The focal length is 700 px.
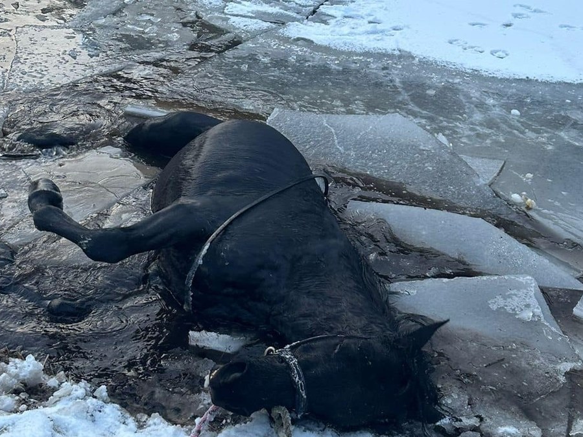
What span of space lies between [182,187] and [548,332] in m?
1.87

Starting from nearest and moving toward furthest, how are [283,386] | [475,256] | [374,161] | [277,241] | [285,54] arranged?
[283,386] → [277,241] → [475,256] → [374,161] → [285,54]

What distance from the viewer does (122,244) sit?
3.04 meters

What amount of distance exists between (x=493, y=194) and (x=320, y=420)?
2266mm

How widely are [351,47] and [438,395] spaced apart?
4451 millimetres

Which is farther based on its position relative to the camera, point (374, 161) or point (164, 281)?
point (374, 161)

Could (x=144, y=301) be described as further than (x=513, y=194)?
No

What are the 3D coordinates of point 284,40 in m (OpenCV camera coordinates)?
(-0.07, -1.68, 6.64)

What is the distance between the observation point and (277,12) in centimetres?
742

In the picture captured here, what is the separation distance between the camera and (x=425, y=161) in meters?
4.51

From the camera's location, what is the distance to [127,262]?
11.4 ft

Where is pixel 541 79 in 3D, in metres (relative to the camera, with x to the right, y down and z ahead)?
(2.17, -1.21, 6.04)

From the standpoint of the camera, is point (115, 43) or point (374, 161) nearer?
point (374, 161)

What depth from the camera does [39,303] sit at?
316 centimetres

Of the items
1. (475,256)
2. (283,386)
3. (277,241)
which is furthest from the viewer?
(475,256)

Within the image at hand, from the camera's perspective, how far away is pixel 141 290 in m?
3.28

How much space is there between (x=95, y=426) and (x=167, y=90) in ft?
11.4

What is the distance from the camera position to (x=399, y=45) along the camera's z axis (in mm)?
6648

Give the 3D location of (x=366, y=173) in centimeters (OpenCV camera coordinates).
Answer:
(48, -29, 446)

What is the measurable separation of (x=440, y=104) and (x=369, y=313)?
3031 mm

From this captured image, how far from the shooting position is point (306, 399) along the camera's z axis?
7.86 feet

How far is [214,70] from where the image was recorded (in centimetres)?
585

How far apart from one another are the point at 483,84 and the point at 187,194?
334 centimetres
